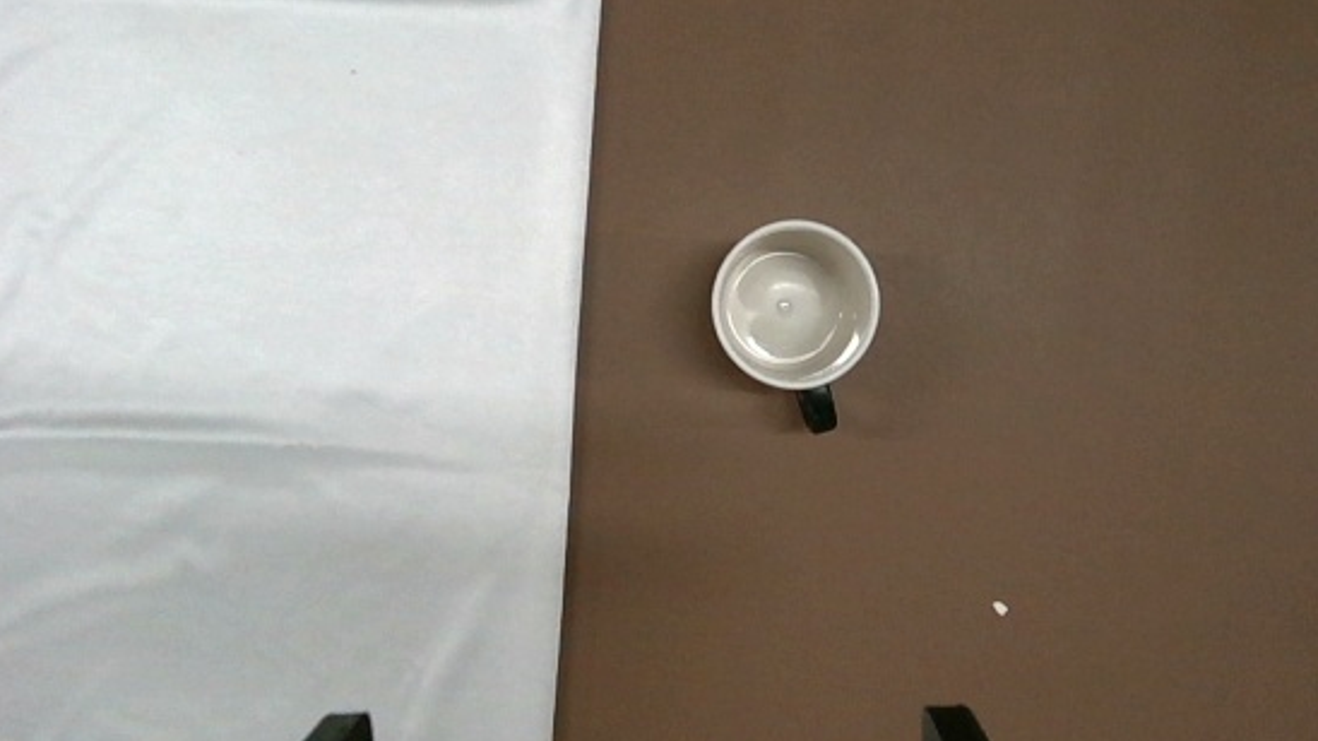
Is the breadth of the cup located at <794, 289> smaller than 7 centimetres? Answer yes or no.
Answer: no
i need the depth for the cloth located at <265, 181>
[centimeters]
Answer: Estimated at 60.4 centimetres.
Estimate the camera's range to the cup located at <794, 289>. [centimeters]
Answer: 60.6 centimetres or so.
How far off is the cup located at <794, 289> from the cloth located at <265, 181> in centimeters?
Answer: Just about 35.2 centimetres.
